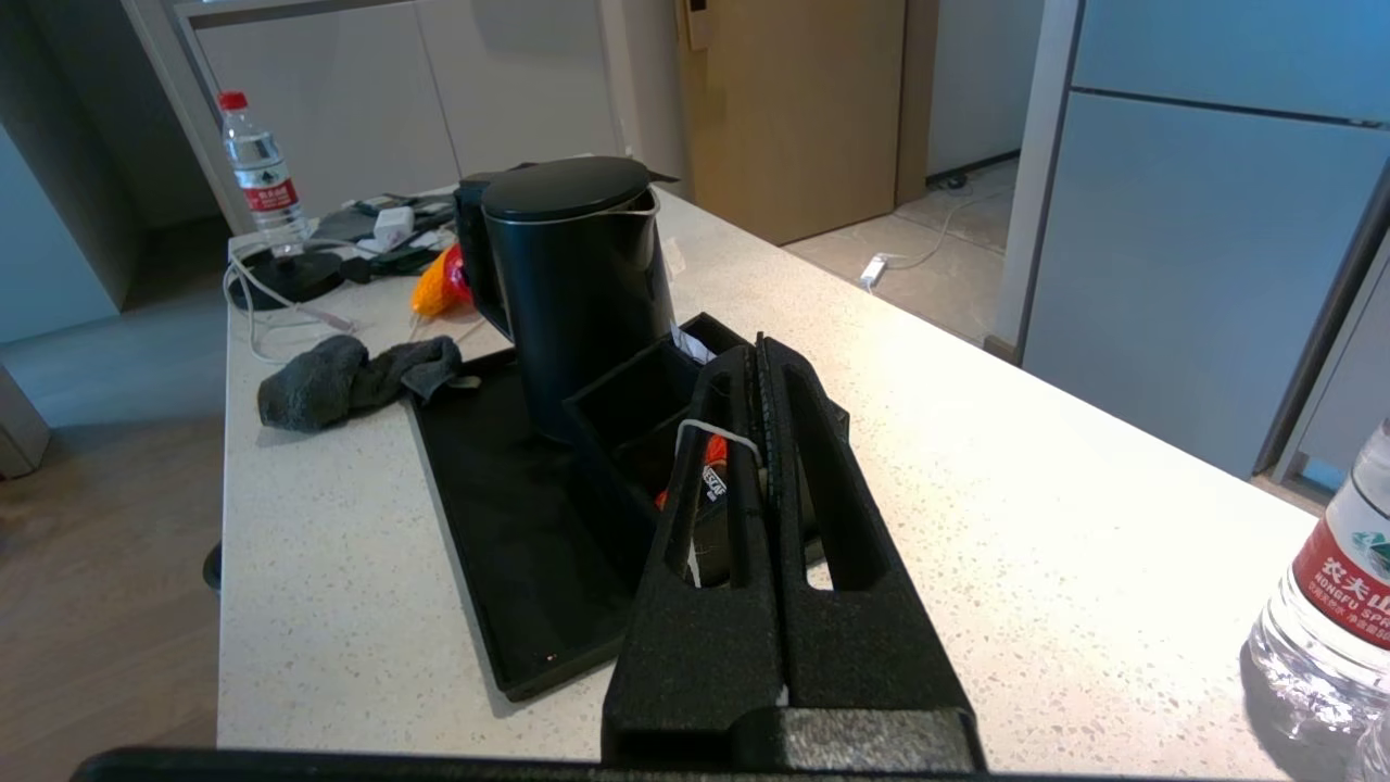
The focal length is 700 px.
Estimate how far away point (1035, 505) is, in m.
0.44
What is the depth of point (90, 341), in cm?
280.8
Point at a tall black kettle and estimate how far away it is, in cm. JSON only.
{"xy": [557, 218], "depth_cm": 44.5}
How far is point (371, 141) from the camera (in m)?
1.85
